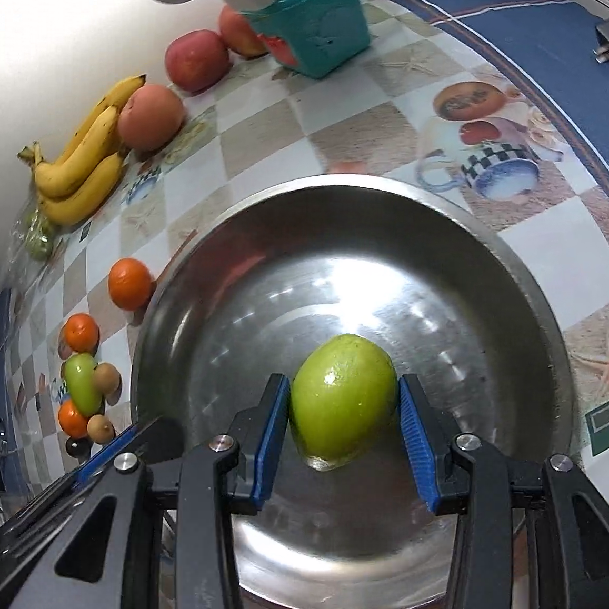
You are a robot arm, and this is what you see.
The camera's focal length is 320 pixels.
Query: Give me the width of the green mango at (345, 401), please. Give it in centimetres. Spell it out.
Result: five centimetres
Query: What's the range from the camera to the green mango at (345, 401) (centimetres)? Spell it out.
Result: ten centimetres
